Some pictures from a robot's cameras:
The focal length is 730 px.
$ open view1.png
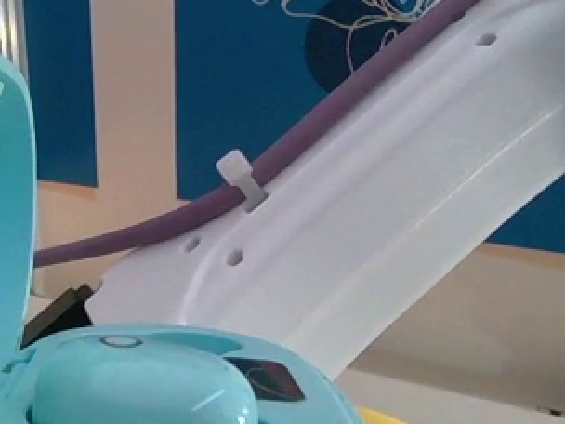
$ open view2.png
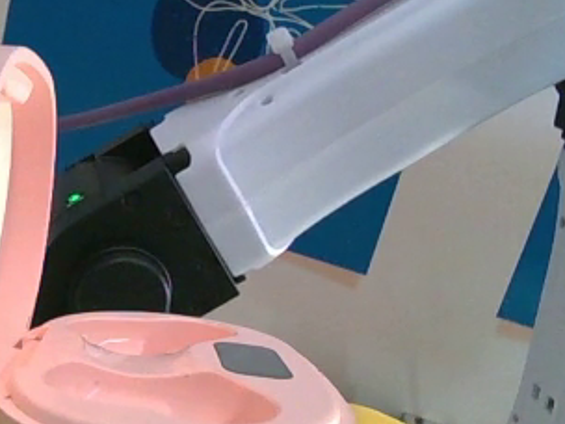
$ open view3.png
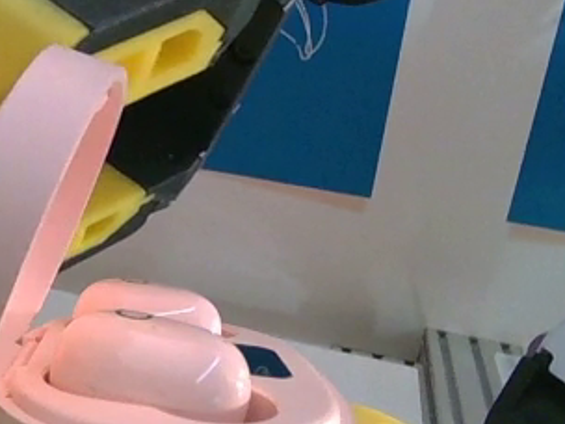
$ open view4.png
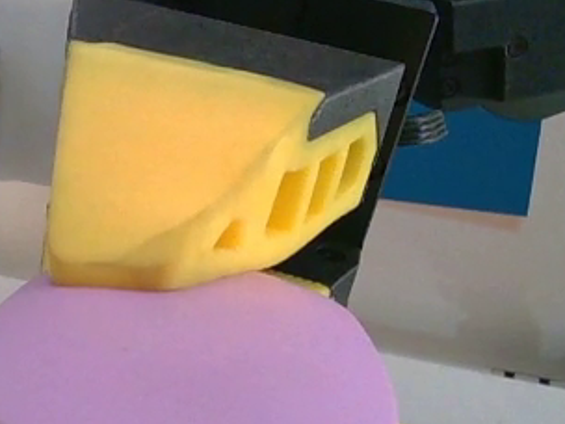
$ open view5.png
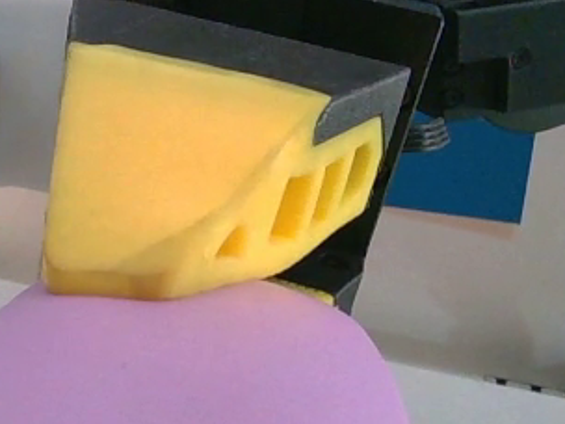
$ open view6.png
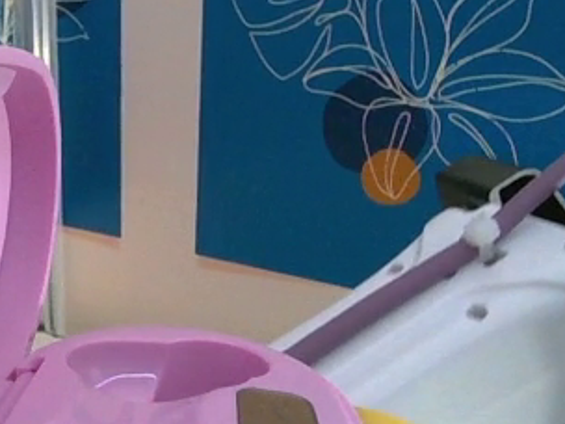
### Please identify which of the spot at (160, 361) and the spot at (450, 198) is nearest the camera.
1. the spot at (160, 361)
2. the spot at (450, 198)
1

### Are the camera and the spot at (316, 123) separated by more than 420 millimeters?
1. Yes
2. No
1

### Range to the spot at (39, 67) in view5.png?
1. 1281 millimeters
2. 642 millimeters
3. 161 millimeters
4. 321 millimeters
3

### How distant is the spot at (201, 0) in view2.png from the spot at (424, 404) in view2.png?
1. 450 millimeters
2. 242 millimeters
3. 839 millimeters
1

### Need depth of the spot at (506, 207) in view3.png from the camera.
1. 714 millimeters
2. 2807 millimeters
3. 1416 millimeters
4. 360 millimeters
1

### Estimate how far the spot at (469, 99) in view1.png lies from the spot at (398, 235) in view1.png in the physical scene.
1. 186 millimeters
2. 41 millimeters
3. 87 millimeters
2

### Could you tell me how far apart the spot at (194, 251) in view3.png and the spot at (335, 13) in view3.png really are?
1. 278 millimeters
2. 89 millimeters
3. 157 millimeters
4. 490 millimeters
1

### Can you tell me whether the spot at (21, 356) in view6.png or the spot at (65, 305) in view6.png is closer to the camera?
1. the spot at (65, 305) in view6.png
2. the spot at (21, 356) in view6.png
2

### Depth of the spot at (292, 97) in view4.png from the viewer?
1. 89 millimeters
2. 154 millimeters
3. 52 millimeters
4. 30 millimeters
1

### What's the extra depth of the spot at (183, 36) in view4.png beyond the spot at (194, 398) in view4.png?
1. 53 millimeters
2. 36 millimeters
2

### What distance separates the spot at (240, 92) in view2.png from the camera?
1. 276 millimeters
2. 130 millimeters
1

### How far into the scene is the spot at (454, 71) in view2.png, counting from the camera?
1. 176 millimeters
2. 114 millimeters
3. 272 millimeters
3

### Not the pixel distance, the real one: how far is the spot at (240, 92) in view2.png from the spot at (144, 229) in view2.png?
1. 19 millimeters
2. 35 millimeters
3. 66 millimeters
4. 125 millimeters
3

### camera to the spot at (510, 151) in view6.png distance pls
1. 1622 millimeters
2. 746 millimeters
2

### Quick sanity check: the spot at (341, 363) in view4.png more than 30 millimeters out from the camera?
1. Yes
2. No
1

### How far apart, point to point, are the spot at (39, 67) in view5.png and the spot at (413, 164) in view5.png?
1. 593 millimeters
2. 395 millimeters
1

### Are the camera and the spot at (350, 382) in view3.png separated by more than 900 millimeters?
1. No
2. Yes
1

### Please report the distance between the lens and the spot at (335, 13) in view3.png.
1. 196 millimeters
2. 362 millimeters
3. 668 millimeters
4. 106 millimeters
3

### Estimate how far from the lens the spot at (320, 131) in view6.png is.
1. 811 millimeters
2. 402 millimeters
1

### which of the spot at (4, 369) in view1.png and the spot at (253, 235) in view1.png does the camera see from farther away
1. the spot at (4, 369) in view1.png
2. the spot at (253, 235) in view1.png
2

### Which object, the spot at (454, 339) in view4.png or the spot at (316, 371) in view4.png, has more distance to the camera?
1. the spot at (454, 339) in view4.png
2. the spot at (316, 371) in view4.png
1

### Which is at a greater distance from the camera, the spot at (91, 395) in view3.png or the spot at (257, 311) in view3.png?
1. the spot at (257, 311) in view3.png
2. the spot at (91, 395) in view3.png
1

